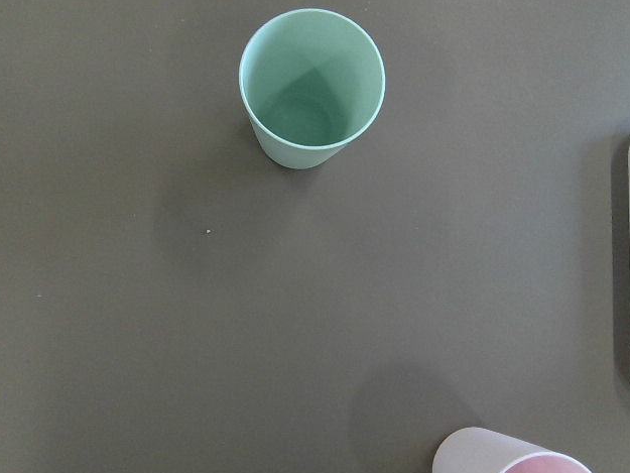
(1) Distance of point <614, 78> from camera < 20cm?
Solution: No
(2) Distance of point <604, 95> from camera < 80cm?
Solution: Yes
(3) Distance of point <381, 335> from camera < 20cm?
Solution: No
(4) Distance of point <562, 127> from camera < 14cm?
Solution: No
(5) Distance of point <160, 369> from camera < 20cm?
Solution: No
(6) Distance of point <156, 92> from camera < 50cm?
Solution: Yes
